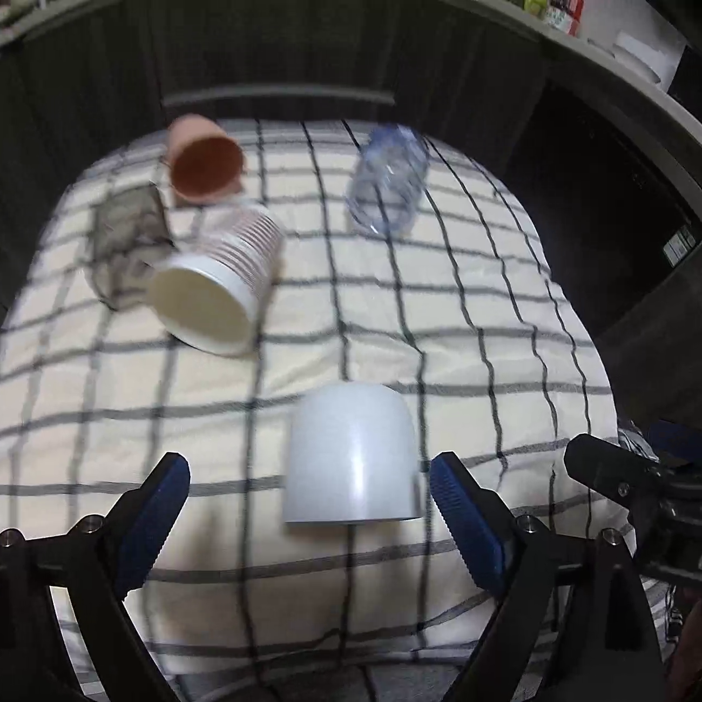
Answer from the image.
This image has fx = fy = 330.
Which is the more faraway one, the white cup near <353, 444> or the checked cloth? checked cloth
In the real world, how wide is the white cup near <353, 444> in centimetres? 6.0
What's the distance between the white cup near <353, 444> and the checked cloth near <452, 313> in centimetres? 16.9
